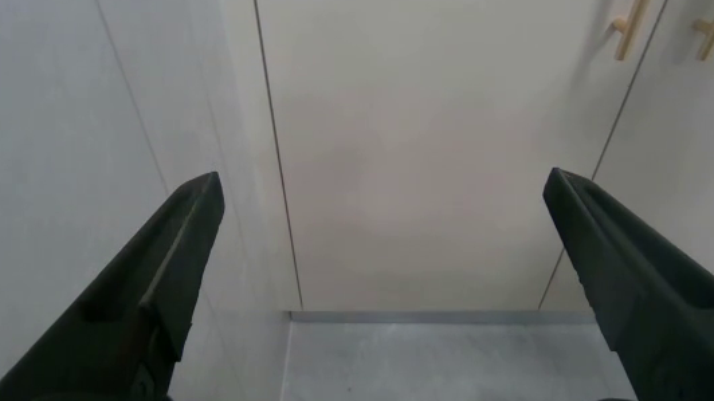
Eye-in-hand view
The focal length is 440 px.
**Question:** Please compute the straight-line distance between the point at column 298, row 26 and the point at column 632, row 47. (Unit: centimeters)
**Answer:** about 33.7 cm

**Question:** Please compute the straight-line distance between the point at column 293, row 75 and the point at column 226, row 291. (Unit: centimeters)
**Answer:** about 22.5 cm

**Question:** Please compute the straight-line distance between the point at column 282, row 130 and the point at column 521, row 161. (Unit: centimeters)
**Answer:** about 28.6 cm

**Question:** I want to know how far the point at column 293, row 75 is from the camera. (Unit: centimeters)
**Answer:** about 44.5 cm

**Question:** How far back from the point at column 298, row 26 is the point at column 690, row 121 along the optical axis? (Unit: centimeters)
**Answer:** about 8.5 cm

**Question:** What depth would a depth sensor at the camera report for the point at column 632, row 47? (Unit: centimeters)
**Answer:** about 44.2 cm

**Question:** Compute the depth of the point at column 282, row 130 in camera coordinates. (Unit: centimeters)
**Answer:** about 48.7 cm

